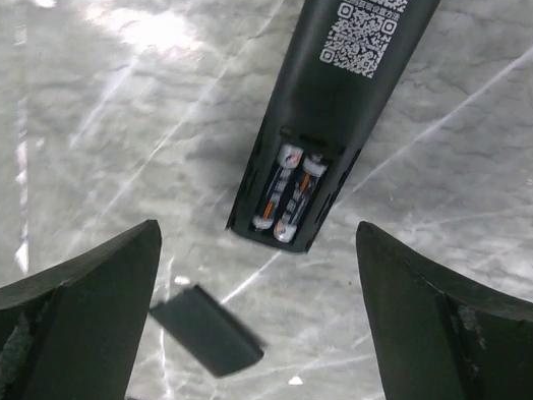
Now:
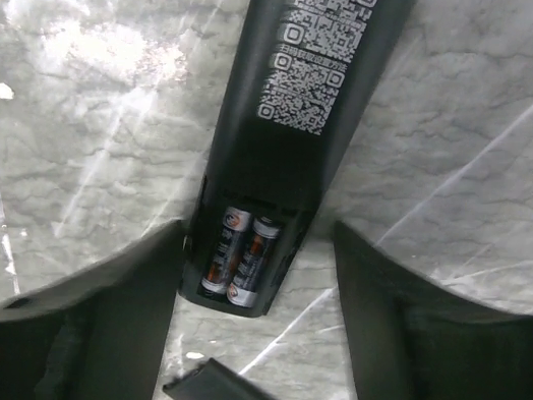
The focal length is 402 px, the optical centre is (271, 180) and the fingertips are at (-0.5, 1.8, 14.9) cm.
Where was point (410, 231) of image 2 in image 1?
[391, 174]
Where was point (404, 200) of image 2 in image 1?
[389, 143]
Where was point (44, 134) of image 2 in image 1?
[75, 46]
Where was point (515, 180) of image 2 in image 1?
[485, 135]
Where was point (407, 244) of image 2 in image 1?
[387, 186]
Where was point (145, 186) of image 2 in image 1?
[161, 106]
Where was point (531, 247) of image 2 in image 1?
[492, 200]
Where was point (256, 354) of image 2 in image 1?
[239, 284]
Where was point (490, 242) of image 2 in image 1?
[459, 192]
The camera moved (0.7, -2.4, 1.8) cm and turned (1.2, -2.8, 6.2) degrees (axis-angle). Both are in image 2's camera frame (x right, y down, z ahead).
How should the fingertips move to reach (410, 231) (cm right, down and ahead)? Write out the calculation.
Match in image 1: (391, 174)
Lens distortion: small
Corrected for the turn = (391, 174) rotated by (-1.2, 2.8, -6.2) degrees = (412, 168)
Shift in y = 168 - 231 = -63 px
Pixels from centre = 168 - 180 = -12 px
Depth = (focal length * move down - pixels from centre * move ahead) / shift = (402 * (-2.4) - (-12) * 1.8) / (-63) = (-964.8 - (-21.6)) / (-63) = -943.2 / (-63) = 15.0 cm
Right of the camera = (x - centre x) * depth / focal length = (410 - 271) * 15.0 / 402 = 5.2 cm
Down from the camera = (y - centre y) * depth / focal length = (231 - 180) * 15.0 / 402 = 1.9 cm
Offset = (right, down, depth) - fingertips = (5.2, 1.9, 15.0) - (-0.5, 1.8, 14.9) = (5.7, 0.1, 0.1) cm
Between the fingers? no
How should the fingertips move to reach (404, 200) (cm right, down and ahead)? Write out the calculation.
Match in image 1: (389, 143)
Lens distortion: small
Corrected for the turn = (389, 143) rotated by (-1.2, 2.8, -6.2) degrees = (406, 137)
Shift in y = 137 - 200 = -63 px
Pixels from centre = 137 - 180 = -43 px
Depth = (focal length * move down - pixels from centre * move ahead) / shift = (402 * (-2.4) - (-43) * 1.8) / (-63) = (-964.8 - (-77.4)) / (-63) = -887.4 / (-63) = 14.1 cm
Right of the camera = (x - centre x) * depth / focal length = (404 - 271) * 14.1 / 402 = 4.7 cm
Down from the camera = (y - centre y) * depth / focal length = (200 - 180) * 14.1 / 402 = 0.7 cm
Offset = (right, down, depth) - fingertips = (4.7, 0.7, 14.1) - (-0.5, 1.8, 14.9) = (5.2, -1.1, -0.8) cm
Between the fingers? no
